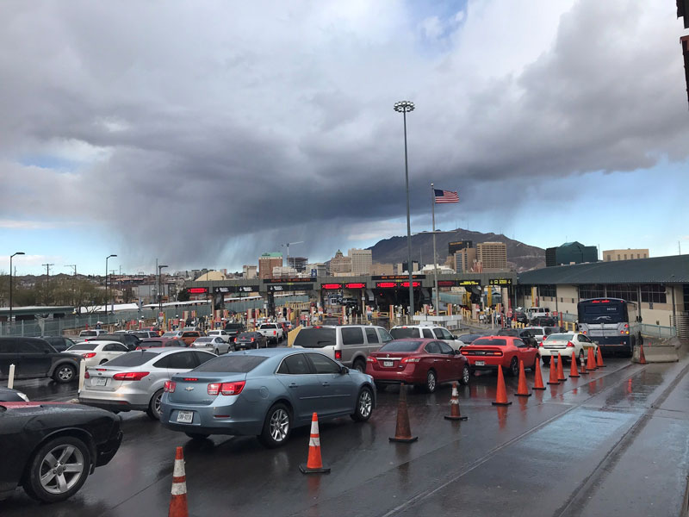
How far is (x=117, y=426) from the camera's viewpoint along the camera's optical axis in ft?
23.6

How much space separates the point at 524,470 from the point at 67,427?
589 cm

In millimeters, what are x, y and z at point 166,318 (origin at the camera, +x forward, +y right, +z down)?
(65875, -20710, 6970)

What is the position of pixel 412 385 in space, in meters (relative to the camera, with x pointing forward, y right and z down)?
(17.39, 2.08, 3.91)

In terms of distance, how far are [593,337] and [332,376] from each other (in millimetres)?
23918

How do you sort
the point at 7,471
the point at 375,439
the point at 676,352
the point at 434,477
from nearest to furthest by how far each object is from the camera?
the point at 7,471 < the point at 434,477 < the point at 375,439 < the point at 676,352

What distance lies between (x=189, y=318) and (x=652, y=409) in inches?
2411

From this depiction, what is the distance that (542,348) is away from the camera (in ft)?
86.5

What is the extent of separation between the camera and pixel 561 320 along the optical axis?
5003 cm

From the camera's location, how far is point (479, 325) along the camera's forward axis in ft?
193

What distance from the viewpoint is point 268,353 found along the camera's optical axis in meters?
9.67

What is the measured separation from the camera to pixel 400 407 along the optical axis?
9.55 m

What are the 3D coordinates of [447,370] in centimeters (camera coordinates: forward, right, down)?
(1658, 302, 327)

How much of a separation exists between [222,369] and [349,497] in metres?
3.37

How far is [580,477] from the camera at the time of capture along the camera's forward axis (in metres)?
7.47

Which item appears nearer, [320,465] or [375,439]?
[320,465]

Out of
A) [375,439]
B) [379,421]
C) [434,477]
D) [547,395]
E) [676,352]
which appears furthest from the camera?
[676,352]

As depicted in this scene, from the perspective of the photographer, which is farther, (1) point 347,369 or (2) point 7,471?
(1) point 347,369

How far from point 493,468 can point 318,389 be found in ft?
11.0

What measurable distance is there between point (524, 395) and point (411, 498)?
9.47 metres

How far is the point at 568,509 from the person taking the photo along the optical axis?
626 cm

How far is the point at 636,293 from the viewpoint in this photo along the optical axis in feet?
172

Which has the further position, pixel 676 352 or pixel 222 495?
pixel 676 352
